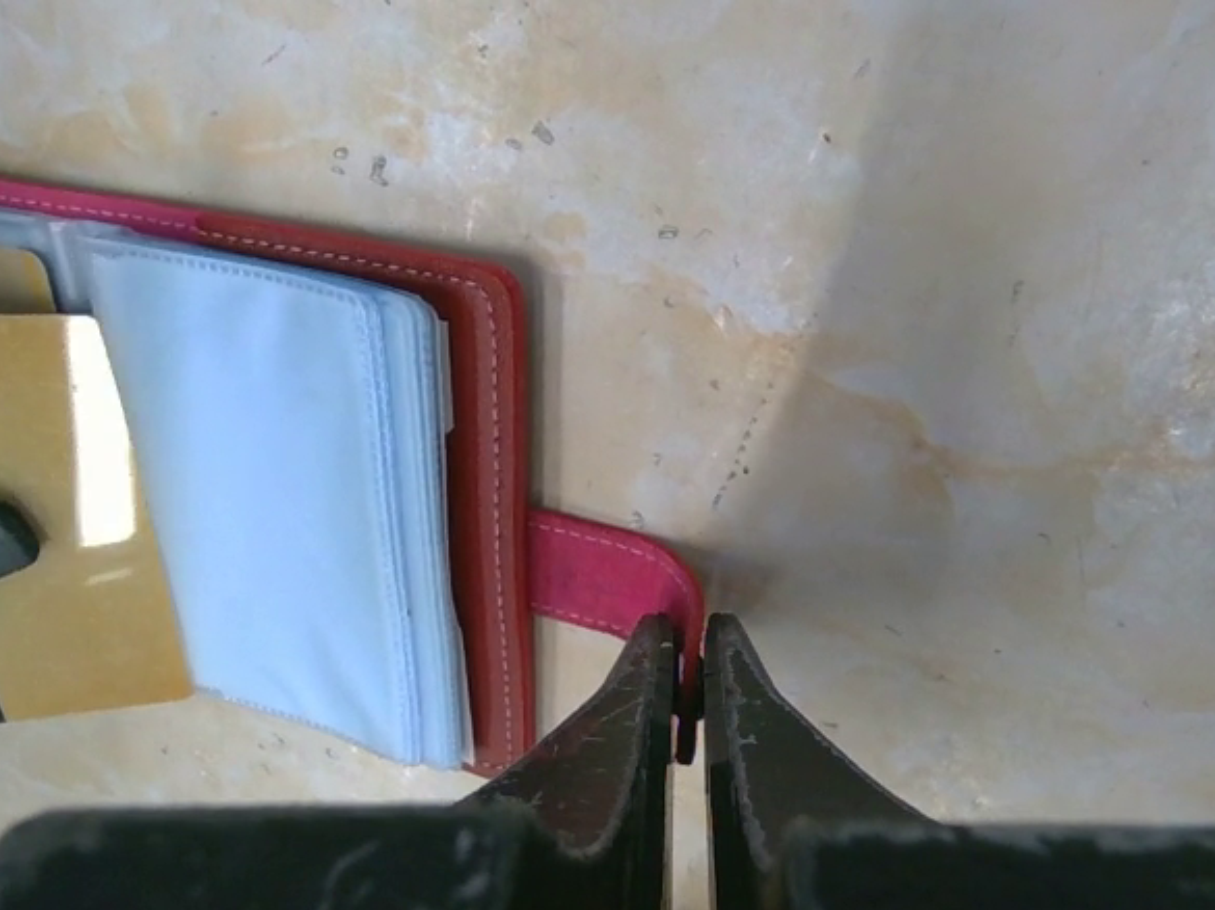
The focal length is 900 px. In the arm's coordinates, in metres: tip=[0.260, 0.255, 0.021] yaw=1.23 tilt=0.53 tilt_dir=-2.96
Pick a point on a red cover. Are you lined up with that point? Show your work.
Red cover: pixel (592, 572)
Where the gripper would land: (706, 609)
Gap right in the image: about -0.019 m
Gap up in the image: about 0.006 m
Image right, in the arm's axes = (cos(yaw), sin(yaw)) = (cos(1.23), sin(1.23)) = (0.334, 0.942)
Image up, in the arm's axes = (-sin(yaw), cos(yaw)) = (-0.942, 0.334)
Move = gap right * image right + gap up * image up = -0.019 * (0.334, 0.942) + 0.006 * (-0.942, 0.334) = (-0.012, -0.016) m
Target = tip + move = (0.260, 0.255) + (-0.012, -0.016) = (0.248, 0.239) m
Distance to move = sqrt((-0.012)^2 + (-0.016)^2) = 0.02000 m
Lined up (within 0.02 m)? 0.02000 >= 0.02, so no
